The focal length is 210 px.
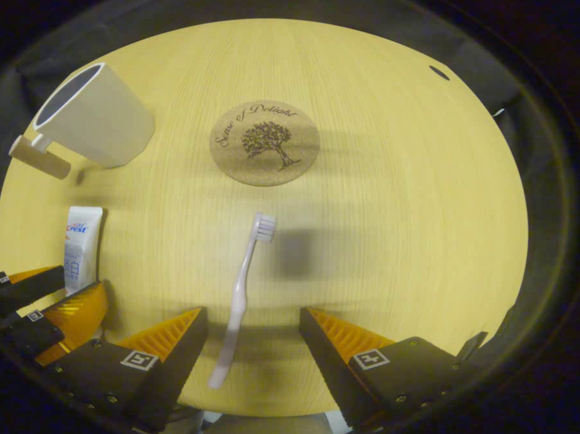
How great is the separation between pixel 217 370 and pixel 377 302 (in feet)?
0.474

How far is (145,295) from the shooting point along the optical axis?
13.6 centimetres

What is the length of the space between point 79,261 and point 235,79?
26.8cm

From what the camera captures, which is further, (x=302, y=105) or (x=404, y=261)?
(x=302, y=105)

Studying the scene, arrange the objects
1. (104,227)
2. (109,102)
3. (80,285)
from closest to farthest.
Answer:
(109,102) → (80,285) → (104,227)

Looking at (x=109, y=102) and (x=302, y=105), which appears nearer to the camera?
(x=109, y=102)

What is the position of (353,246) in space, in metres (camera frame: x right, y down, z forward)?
(0.049, 0.024, 0.153)

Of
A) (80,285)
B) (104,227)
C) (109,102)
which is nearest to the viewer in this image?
(109,102)

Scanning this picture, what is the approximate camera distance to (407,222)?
6.29 inches

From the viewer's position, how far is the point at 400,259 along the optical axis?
153 millimetres

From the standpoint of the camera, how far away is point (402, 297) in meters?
0.147

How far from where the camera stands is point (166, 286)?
13.9 centimetres

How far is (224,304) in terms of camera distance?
0.458 feet

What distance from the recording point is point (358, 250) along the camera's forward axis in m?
0.153

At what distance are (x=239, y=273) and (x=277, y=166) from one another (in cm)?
9.6

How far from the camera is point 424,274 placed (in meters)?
0.151

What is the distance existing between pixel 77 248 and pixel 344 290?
0.236 m

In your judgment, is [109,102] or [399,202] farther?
[399,202]

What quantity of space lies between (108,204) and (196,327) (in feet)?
0.513

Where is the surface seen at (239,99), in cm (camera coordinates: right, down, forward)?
(-4.3, -13.5, 17.8)

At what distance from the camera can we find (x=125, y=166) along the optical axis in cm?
15.8

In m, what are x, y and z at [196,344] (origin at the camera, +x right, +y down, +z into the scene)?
(-0.058, 0.096, 0.105)

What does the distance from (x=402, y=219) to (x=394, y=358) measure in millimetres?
125
